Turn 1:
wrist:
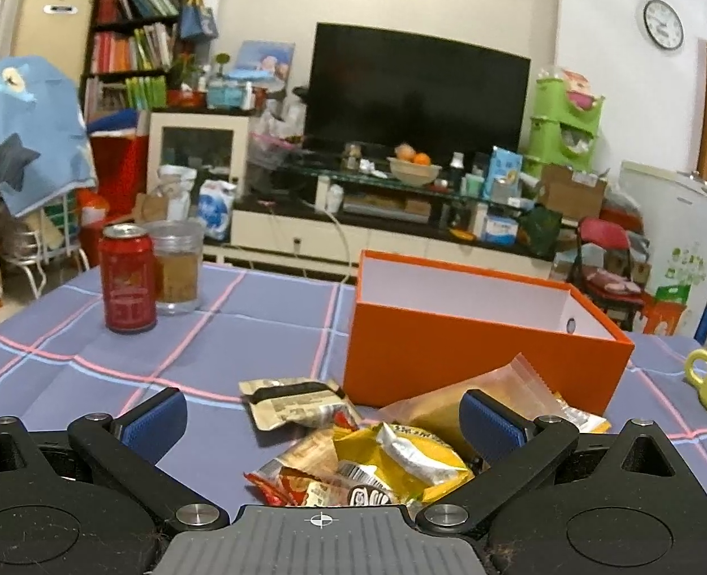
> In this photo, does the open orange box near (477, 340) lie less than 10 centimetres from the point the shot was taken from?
no
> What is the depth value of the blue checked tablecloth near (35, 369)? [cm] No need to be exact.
33 centimetres
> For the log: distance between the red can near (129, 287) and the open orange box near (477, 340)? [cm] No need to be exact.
36 centimetres
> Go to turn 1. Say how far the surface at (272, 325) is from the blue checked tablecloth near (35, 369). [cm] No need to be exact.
29 centimetres
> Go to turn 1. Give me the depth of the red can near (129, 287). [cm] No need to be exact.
42 centimetres
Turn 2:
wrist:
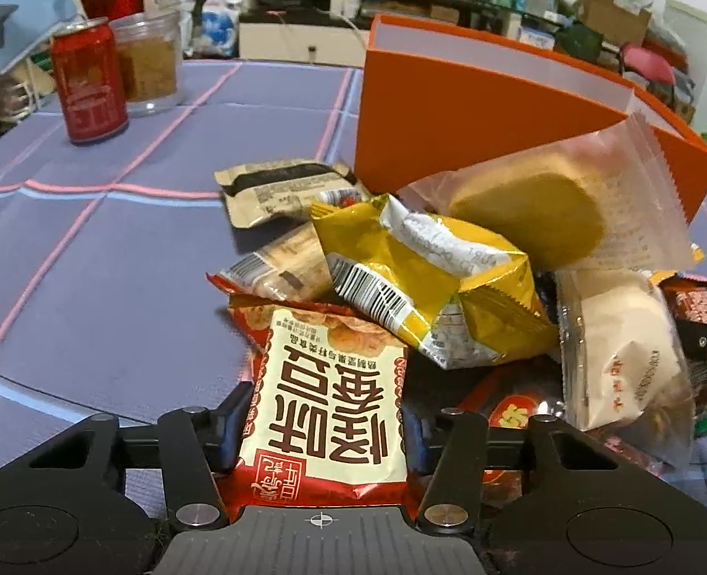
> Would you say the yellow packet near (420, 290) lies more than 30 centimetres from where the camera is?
no
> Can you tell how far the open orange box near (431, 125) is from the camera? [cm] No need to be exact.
25 centimetres
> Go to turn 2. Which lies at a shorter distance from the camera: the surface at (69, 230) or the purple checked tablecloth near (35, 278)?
the purple checked tablecloth near (35, 278)
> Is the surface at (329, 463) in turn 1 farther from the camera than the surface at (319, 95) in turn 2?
no
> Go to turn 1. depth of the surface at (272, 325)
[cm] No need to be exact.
52 centimetres
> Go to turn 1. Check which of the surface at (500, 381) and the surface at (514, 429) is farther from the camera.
the surface at (500, 381)
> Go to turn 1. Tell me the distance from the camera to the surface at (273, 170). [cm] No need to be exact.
179 centimetres
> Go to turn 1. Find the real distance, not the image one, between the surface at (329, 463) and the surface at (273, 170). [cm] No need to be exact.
168 centimetres
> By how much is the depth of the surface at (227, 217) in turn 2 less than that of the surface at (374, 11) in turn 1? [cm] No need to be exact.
170 centimetres
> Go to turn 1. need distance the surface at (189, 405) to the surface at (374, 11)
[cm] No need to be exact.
231 centimetres
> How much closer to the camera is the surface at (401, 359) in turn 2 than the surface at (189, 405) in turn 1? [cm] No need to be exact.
19 centimetres
